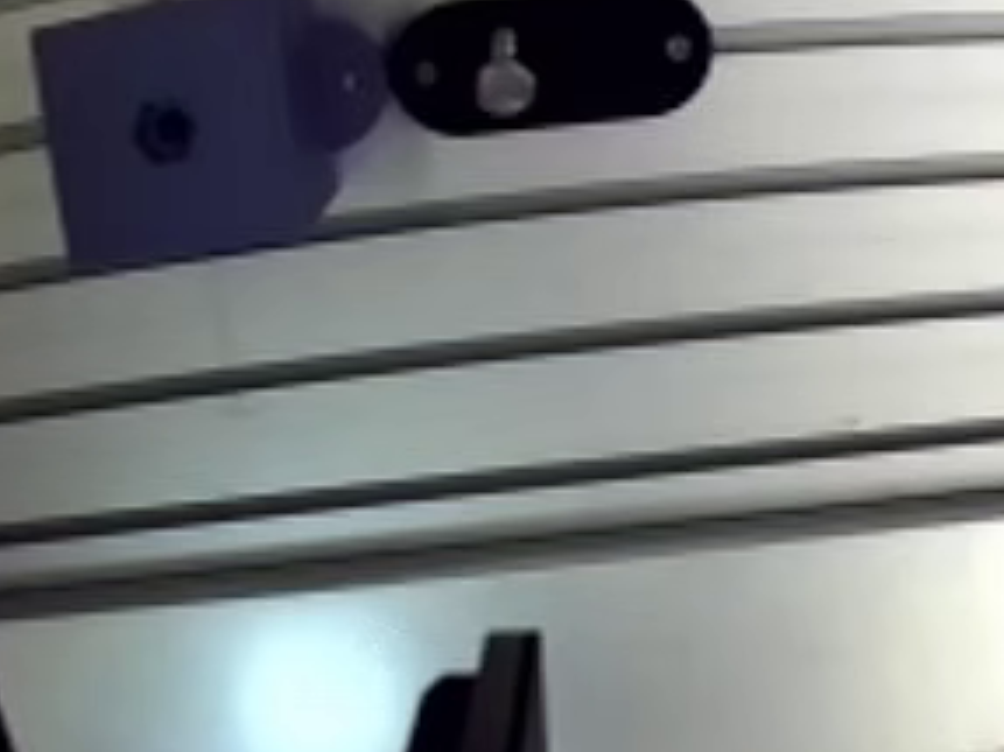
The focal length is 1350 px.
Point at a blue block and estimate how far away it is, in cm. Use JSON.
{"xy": [176, 124], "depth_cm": 37.1}
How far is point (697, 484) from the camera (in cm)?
49.5
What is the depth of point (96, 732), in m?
0.506
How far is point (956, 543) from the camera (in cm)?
50.1
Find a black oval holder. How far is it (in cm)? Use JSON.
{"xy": [547, 64], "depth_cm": 41.8}
